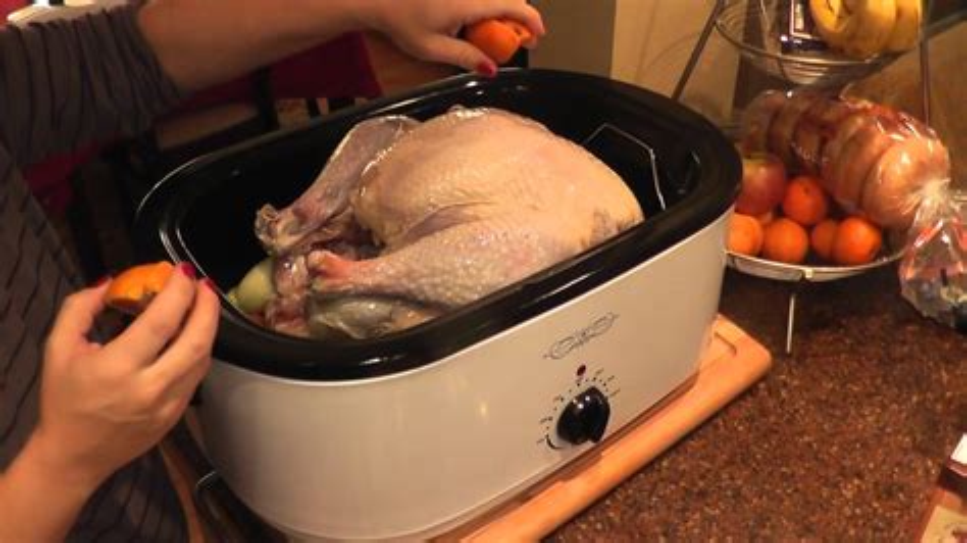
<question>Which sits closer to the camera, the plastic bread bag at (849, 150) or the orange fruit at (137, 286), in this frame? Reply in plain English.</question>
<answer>the orange fruit</answer>
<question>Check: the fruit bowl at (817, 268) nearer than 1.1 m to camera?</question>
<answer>no</answer>
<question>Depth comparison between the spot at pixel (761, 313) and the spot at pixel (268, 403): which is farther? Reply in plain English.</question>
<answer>Looks like the spot at pixel (761, 313).</answer>
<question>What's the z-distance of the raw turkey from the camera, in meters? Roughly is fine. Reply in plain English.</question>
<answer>Estimated at 1.4 m.</answer>
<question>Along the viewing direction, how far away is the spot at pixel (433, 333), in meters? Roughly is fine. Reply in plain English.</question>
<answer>It's 1.2 m away.</answer>
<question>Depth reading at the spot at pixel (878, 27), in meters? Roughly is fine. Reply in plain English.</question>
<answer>The camera is 1.8 m from the spot at pixel (878, 27).</answer>
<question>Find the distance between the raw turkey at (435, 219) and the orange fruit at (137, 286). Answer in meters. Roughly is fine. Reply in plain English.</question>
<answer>Somewhere around 0.3 m.</answer>
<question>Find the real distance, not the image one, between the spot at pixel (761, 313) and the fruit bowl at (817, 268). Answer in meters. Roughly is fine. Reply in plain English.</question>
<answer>0.1 m</answer>
